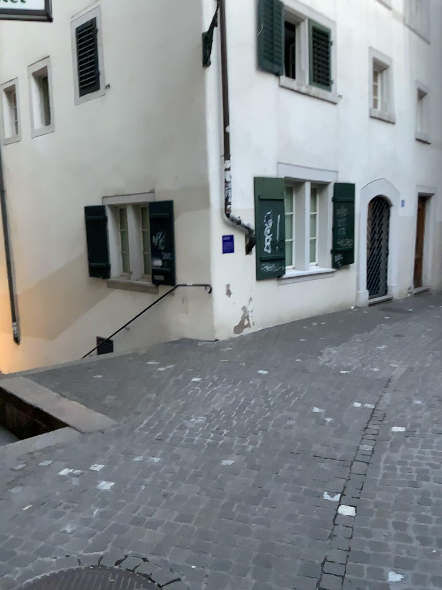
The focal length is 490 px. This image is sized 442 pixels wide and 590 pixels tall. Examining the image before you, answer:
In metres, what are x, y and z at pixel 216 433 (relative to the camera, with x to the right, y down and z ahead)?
(-0.03, 1.16, 3.94)

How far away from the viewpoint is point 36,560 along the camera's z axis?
226 cm

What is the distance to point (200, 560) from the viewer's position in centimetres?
231

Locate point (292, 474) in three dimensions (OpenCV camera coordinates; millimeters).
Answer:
(476, 1224, 3229)

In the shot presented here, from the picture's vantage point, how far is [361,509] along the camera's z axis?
9.18 feet

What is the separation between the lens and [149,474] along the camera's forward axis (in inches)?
127

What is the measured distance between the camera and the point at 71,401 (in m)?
4.85

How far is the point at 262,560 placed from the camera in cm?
232

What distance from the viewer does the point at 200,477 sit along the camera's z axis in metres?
3.18

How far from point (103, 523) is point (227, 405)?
211cm

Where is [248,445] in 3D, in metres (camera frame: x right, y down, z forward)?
(0.22, 1.18, 3.71)

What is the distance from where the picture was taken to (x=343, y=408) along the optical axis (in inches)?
178

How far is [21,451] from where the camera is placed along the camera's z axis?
3732 mm

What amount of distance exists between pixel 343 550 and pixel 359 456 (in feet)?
3.92
